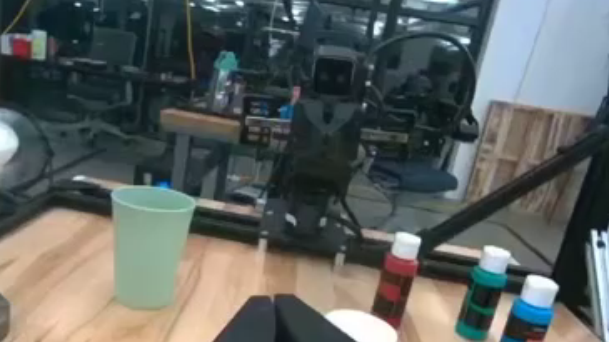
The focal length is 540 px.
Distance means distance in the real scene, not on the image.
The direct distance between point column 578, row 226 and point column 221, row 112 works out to 1583 mm.
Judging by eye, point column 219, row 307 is 542 mm from the camera.
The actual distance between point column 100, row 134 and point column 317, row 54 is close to 4024 mm.
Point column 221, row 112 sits 2148 mm from the camera.
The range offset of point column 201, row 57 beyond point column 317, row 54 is 3783 mm.
